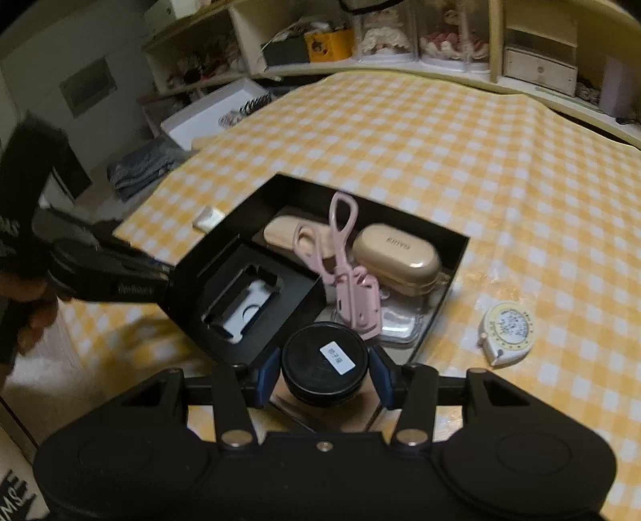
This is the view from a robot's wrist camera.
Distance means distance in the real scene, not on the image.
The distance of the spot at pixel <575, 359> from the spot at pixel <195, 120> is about 0.940 metres.
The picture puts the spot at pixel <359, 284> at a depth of 0.223 metres.
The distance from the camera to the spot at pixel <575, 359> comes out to 0.192 metres.
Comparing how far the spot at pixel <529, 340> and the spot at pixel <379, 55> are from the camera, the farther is the spot at pixel <379, 55>.
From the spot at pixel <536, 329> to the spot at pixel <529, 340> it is 0.026 metres.
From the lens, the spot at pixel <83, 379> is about 0.249 metres away.
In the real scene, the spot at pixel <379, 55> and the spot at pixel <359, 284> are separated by 0.677 metres, point to point.
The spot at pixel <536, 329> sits 0.219 metres from the camera.
